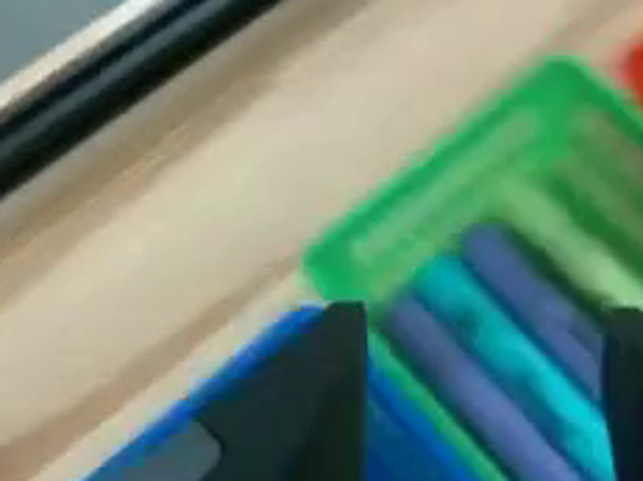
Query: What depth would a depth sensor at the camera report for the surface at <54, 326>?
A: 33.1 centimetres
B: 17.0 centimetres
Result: A
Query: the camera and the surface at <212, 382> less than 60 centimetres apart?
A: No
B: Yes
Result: B
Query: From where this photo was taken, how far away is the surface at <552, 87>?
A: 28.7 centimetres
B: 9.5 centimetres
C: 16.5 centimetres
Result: A
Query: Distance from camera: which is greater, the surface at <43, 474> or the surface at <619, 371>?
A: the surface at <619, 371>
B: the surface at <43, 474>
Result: B
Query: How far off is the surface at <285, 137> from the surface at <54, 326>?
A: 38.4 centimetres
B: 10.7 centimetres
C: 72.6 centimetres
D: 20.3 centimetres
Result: B
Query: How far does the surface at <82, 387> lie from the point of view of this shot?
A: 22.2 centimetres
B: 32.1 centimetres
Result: B
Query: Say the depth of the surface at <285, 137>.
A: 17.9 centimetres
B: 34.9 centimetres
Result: B
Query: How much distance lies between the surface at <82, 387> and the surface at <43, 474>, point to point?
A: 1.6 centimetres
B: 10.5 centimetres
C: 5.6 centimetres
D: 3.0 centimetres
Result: D
